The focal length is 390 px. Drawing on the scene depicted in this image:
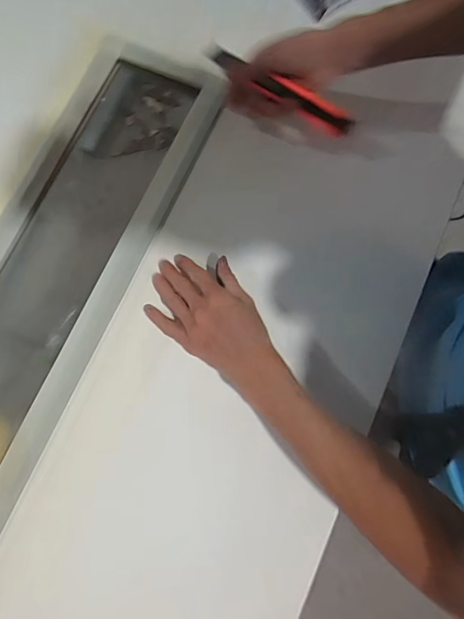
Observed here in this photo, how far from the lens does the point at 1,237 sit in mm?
454

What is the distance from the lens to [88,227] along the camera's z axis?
128.7 cm

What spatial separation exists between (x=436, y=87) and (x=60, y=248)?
1108 millimetres

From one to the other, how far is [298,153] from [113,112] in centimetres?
98.9

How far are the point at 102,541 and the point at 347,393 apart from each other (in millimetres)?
336

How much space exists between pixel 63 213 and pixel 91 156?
228 mm

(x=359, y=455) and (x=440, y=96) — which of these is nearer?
(x=359, y=455)

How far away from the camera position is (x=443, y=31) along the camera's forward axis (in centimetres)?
38.7

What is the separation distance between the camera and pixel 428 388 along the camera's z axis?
570 mm

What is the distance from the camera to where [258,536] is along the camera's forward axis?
0.535m

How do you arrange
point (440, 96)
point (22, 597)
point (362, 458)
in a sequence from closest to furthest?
point (362, 458) < point (22, 597) < point (440, 96)

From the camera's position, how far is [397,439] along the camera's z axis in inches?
25.45

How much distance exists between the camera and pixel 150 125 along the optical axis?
1.306 metres

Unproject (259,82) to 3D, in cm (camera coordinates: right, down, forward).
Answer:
(3.1, -26.9, 42.9)

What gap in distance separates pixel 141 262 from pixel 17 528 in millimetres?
330

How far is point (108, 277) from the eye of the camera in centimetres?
44.6

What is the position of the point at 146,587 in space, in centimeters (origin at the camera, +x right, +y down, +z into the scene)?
(-10.7, 31.3, 49.7)

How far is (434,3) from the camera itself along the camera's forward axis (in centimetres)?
37.4

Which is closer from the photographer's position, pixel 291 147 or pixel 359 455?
pixel 359 455

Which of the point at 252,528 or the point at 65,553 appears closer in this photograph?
the point at 65,553

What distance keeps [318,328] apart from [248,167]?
0.222m

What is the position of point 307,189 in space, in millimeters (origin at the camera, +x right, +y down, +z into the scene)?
(99, -169, 531)

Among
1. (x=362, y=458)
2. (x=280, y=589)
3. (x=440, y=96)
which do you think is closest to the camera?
(x=362, y=458)
